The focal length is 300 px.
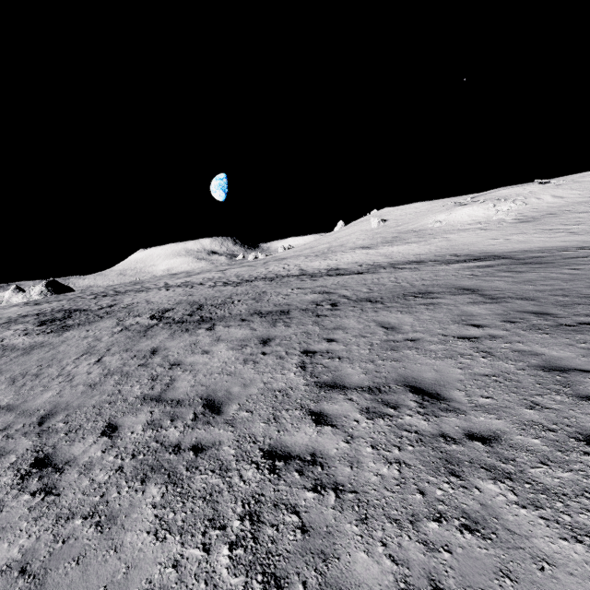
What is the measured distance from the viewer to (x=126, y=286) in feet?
238

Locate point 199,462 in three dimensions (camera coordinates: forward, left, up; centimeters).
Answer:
(437, 141, -248)

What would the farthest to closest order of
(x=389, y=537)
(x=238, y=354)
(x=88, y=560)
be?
(x=238, y=354), (x=88, y=560), (x=389, y=537)

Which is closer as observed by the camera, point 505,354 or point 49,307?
point 505,354

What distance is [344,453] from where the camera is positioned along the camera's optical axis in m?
4.09

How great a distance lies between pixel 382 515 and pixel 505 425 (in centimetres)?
234

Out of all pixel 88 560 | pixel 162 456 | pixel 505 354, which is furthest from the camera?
pixel 505 354

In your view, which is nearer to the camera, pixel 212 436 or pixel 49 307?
pixel 212 436

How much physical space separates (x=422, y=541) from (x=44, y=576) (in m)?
3.80

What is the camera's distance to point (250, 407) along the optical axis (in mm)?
5742

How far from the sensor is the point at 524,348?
645 cm

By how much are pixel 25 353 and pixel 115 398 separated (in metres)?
10.7

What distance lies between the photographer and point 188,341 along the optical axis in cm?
1142

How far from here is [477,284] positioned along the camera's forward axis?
1353 centimetres

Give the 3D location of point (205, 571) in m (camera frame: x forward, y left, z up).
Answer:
(2.81, 0.86, -2.63)

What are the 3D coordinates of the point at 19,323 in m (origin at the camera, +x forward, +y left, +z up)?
(27.34, 25.51, -2.61)

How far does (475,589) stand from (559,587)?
0.61 m

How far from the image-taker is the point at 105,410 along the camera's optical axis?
659cm

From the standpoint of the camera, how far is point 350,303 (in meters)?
13.6

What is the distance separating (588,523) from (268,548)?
2983 millimetres

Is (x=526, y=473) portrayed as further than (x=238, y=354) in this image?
No

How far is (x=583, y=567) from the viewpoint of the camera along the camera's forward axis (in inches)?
93.4

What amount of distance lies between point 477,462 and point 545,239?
31.0 m
